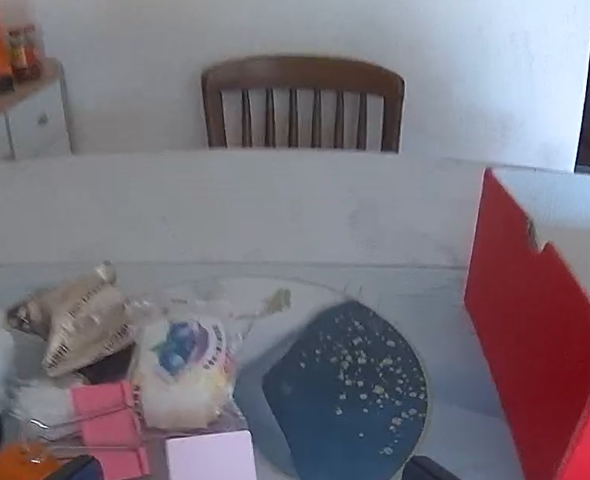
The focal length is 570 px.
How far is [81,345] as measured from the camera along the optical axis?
29.0cm

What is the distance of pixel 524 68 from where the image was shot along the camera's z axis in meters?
1.190

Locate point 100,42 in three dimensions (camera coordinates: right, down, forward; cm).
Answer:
(-39.8, -42.3, 110.6)

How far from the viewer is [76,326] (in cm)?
30.3

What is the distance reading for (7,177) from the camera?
519mm

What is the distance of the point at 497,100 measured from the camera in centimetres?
122.6

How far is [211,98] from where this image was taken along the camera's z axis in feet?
3.718

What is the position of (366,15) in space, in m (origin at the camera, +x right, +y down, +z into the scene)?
(0.154, -0.487, 1.168)

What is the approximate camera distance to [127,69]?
3.735ft

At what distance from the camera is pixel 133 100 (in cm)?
116.5

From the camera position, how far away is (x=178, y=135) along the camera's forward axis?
1.210 metres
